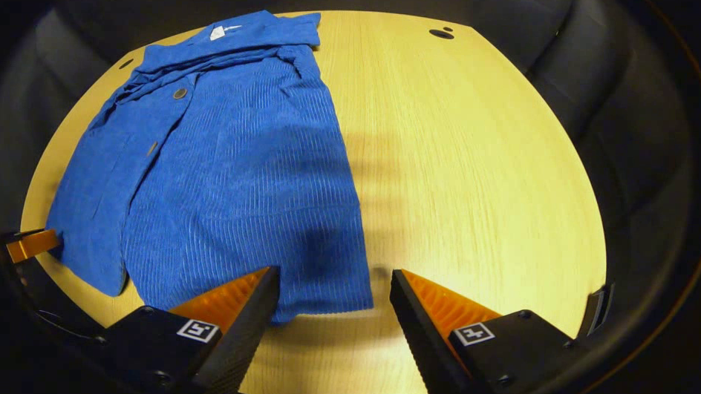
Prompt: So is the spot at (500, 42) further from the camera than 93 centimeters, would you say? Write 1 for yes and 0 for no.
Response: 0

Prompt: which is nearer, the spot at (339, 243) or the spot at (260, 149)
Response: spot at (339, 243)

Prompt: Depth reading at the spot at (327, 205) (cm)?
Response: 17.2

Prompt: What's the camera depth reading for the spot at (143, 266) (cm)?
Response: 13.0

